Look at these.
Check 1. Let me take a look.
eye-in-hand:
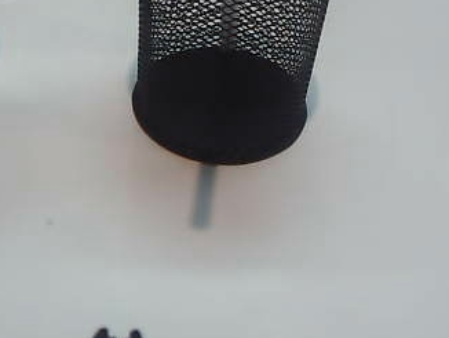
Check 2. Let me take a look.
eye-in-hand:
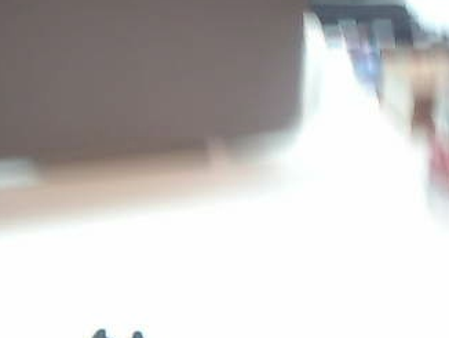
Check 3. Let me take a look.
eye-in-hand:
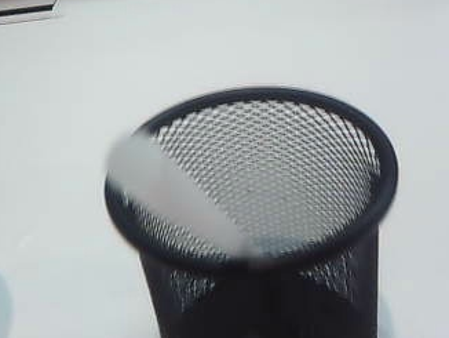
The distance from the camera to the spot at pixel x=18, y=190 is 355 mm.
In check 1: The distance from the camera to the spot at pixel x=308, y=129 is 293 mm.
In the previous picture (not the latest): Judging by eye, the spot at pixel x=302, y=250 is 646 mm from the camera.
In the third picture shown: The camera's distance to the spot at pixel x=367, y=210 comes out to 176 mm.
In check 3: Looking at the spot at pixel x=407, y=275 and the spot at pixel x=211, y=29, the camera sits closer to the spot at pixel x=407, y=275.
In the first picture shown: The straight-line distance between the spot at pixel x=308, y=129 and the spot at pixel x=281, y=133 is 23 mm.
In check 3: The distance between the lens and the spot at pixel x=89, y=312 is 283 mm.
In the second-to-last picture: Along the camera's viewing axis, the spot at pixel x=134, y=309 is 570 mm out.
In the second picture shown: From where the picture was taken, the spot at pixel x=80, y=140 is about 724 mm away.
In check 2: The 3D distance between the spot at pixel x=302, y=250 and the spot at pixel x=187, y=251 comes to 115 mm.
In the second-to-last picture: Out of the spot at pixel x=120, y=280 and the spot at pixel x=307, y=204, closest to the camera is the spot at pixel x=120, y=280.
